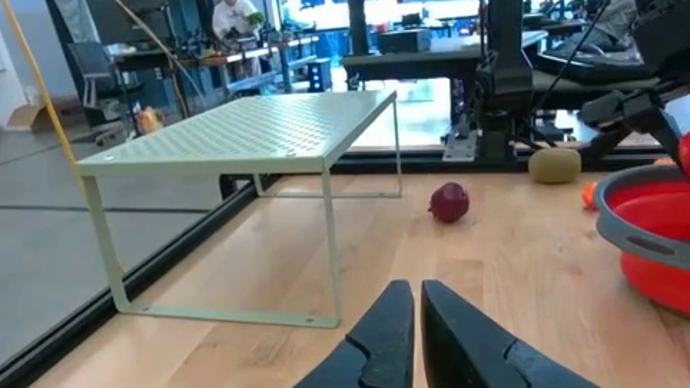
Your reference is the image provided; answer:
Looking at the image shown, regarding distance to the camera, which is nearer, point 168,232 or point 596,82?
point 596,82

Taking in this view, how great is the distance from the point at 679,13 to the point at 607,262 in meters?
0.225

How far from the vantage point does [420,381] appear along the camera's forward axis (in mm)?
320

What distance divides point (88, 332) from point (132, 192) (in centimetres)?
332.8

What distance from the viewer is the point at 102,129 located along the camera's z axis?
14.330ft

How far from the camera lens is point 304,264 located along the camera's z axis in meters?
0.508

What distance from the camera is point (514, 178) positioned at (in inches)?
26.76

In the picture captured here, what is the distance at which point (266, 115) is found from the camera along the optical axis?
0.529 metres

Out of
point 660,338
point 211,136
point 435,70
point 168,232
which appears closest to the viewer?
point 660,338

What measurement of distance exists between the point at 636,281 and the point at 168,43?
3961 millimetres

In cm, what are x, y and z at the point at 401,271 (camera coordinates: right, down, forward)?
(5.8, 7.9, 47.0)

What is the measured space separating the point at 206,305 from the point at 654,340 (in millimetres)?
386

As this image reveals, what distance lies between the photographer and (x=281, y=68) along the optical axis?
4.116 m

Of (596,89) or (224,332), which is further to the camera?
(596,89)

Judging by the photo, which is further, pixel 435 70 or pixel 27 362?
pixel 435 70

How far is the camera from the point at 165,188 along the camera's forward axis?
3506 mm

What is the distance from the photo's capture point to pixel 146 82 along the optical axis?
13.174 feet

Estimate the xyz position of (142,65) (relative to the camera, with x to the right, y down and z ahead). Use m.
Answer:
(-1.608, -1.021, 3.809)

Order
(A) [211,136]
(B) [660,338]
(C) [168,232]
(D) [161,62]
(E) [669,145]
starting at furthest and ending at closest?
(D) [161,62] > (C) [168,232] > (A) [211,136] > (E) [669,145] > (B) [660,338]

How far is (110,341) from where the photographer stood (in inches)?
16.28

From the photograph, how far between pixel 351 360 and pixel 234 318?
0.379 metres

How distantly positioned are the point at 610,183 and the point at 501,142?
1.021ft

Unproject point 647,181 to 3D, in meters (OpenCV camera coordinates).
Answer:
(0.298, -0.013, 0.440)
